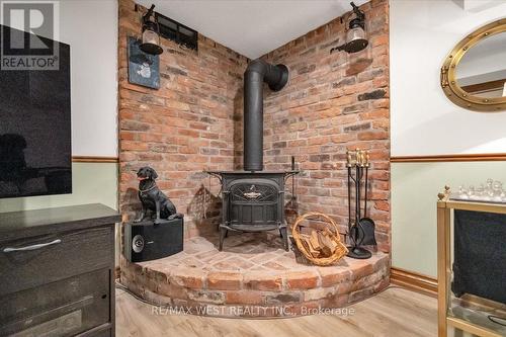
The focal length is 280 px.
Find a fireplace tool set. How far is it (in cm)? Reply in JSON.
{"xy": [356, 219], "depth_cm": 191.2}
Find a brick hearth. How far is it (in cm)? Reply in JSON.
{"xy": [252, 277], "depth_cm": 156.9}
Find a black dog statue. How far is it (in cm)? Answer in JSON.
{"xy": [153, 197], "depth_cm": 183.8}
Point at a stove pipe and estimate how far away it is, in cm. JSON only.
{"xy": [256, 107], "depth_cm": 222.1}
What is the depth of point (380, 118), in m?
1.918
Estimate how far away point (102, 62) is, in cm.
184.7
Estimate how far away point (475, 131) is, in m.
1.574
